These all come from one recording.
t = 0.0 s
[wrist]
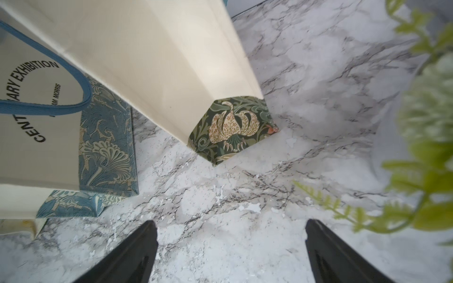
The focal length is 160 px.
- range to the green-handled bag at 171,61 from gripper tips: 0.133 m
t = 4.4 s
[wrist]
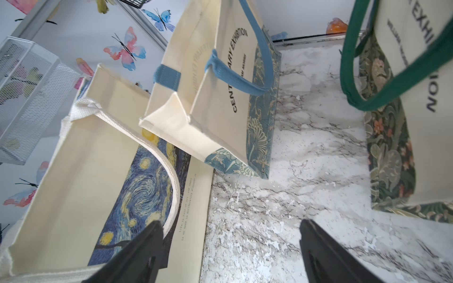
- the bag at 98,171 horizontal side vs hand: Left
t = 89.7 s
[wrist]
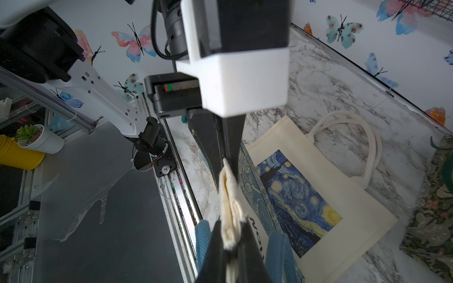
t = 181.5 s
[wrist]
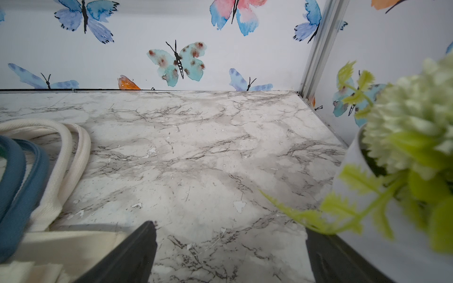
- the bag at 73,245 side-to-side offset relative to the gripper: Left 0.145 m
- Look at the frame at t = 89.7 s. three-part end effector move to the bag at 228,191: Right 0.000 m, up 0.016 m, forward 0.014 m
